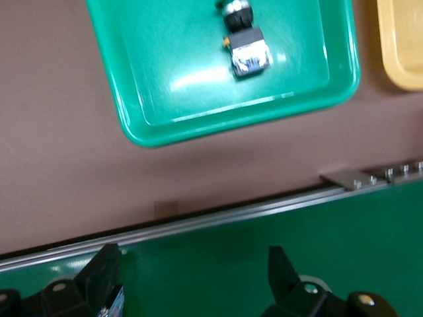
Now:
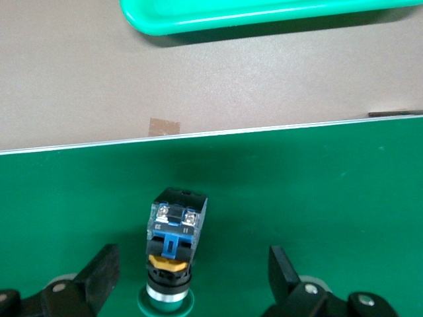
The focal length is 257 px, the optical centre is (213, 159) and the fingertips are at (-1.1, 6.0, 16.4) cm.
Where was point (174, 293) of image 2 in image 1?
out of view
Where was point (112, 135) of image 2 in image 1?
[124, 218]
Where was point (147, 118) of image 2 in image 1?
[151, 201]
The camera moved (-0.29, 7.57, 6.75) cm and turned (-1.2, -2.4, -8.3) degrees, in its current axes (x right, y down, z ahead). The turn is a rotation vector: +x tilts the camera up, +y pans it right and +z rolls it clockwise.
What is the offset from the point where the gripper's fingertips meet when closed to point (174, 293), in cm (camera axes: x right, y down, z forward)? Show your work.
Same point in image 1: out of view, so can't triangulate
Estimated depth ~ 14.6 cm
Right of the camera = (x - centre x) * depth / focal length = (174 - 213) * 14.6 / 257 = -2.2 cm
Down from the camera = (y - centre y) * depth / focal length = (293 - 159) * 14.6 / 257 = 7.6 cm
From the fingertips = (right, down, depth) - fingertips = (-2.2, 7.6, 14.6) - (-1.1, 6.0, 16.4) = (-1.1, 1.6, -1.8) cm
If I closed now, would that point be between the fingertips? maybe
